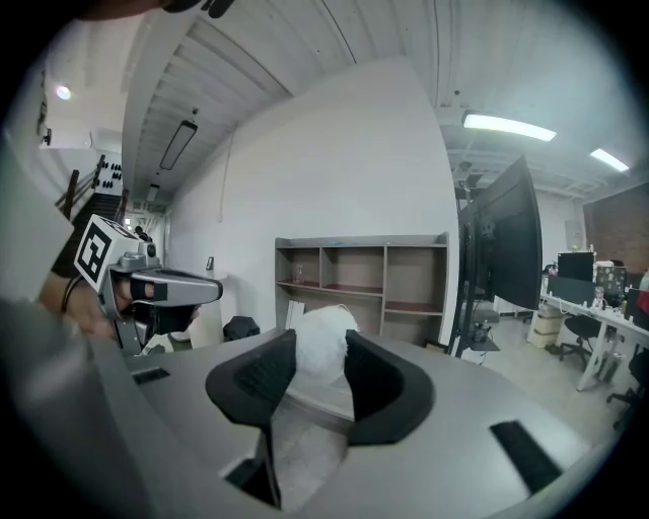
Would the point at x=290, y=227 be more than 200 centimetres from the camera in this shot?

No.

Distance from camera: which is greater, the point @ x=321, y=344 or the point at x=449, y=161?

The point at x=449, y=161.

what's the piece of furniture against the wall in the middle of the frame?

It's a gray shelf unit with open compartments.

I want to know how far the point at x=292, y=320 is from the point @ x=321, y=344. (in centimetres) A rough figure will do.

98 centimetres.

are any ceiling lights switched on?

yes, on the right

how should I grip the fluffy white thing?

gently, close slowly and don't yank it

